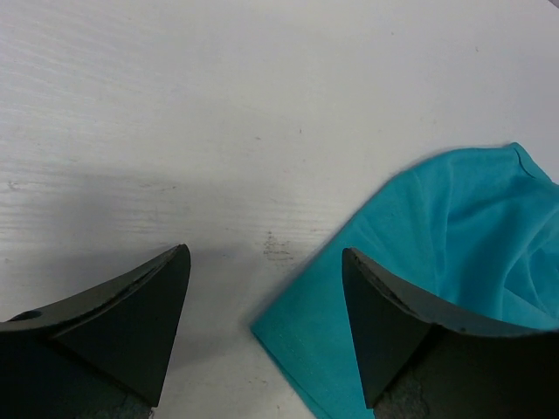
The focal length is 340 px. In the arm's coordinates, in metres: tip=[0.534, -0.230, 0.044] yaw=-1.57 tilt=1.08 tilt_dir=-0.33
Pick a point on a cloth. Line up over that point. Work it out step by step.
Cloth: at (465, 224)
Going straight down, the gripper lands at: (245, 252)
Gap right in the image ~ 0.164 m
Gap up in the image ~ 0.020 m
Image right, in the arm's axes = (cos(yaw), sin(yaw)) = (cos(-1.57), sin(-1.57)) = (0.001, -1.000)
Image up, in the arm's axes = (-sin(yaw), cos(yaw)) = (1.000, 0.001)
Move = gap right * image right + gap up * image up = 0.164 * (0.001, -1.000) + 0.020 * (1.000, 0.001) = (0.020, -0.164) m
Target = tip + move = (0.534, -0.230) + (0.020, -0.164) = (0.554, -0.394) m
Distance to move = sqrt(0.020**2 + (-0.164)**2) = 0.165 m
Lined up already (within 0.02 m)? 0.165 >= 0.02, so no
